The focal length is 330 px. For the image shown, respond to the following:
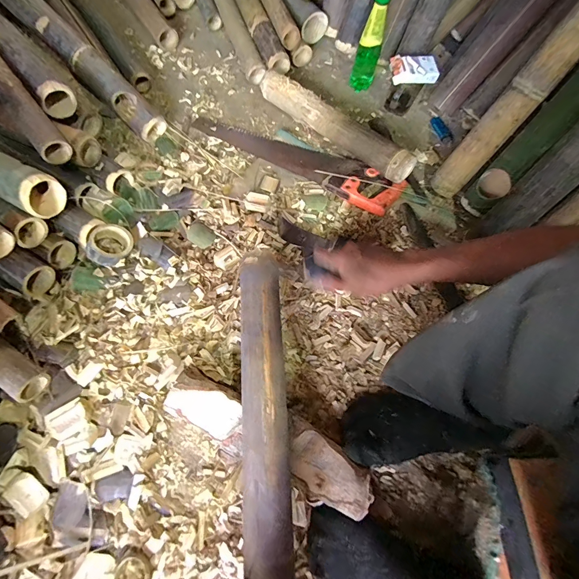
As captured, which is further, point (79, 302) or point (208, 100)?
point (208, 100)

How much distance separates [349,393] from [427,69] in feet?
2.28

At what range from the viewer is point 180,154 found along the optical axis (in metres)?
0.73

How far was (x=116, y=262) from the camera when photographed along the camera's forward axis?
0.61 metres

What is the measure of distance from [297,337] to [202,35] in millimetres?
858

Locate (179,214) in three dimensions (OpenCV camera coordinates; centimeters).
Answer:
(-23.1, -15.6, 67.5)

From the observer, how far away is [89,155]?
0.62m

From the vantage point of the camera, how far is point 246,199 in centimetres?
68.8

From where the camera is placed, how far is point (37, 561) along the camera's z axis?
1.546ft

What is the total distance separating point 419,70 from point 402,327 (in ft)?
1.81

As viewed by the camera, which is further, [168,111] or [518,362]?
[168,111]

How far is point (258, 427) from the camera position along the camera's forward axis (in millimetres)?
458

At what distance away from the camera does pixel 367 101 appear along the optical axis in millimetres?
812

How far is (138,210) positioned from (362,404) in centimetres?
56.0

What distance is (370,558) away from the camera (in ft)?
1.56

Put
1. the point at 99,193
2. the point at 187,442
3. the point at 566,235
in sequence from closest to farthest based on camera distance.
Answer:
the point at 566,235, the point at 187,442, the point at 99,193

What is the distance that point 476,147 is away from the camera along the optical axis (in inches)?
24.78

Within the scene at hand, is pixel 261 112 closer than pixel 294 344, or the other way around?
pixel 294 344

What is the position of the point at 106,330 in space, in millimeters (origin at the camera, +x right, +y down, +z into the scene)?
(-327, 73, 587)

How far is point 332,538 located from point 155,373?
1.191 ft

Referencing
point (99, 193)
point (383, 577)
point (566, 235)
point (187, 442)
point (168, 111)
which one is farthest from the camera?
point (168, 111)

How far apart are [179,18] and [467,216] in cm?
91.7

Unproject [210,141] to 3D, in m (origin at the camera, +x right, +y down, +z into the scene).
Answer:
(-0.187, -0.346, 0.755)
